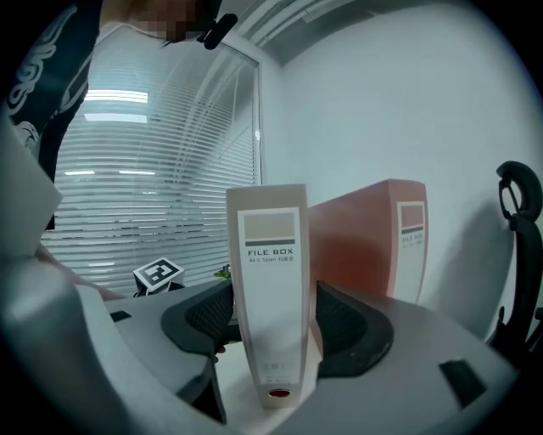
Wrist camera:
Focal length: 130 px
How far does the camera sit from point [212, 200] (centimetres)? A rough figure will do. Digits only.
51
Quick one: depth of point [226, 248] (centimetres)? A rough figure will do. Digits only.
53
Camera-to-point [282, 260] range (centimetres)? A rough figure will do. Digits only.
8
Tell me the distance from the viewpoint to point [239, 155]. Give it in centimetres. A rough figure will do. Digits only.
63
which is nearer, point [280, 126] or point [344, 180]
point [344, 180]
